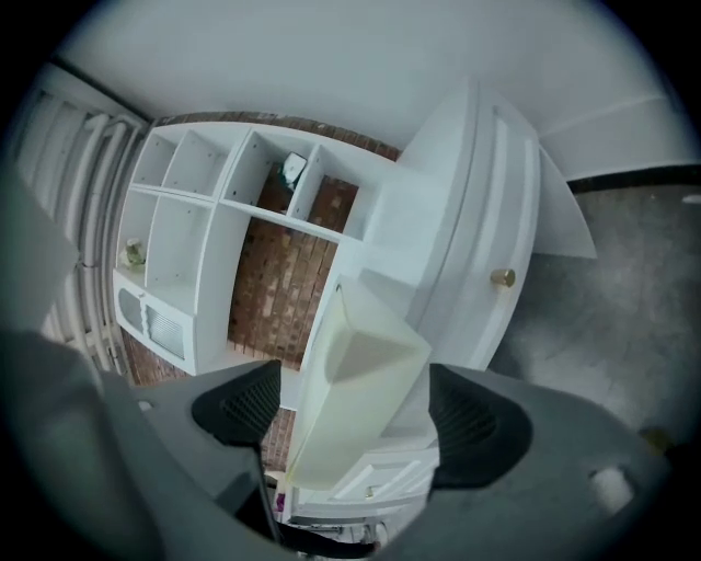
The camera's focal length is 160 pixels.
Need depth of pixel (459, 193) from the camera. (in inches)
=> Approximately 5.4 inches.
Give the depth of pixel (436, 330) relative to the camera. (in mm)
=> Approximately 154 millimetres.
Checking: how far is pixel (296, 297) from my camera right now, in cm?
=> Approximately 81.9 centimetres.
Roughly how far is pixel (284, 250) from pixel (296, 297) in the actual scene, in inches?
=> Approximately 9.6 inches.
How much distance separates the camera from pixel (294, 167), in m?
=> Approximately 0.439 metres.
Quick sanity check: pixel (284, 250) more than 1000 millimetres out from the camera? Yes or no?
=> No.
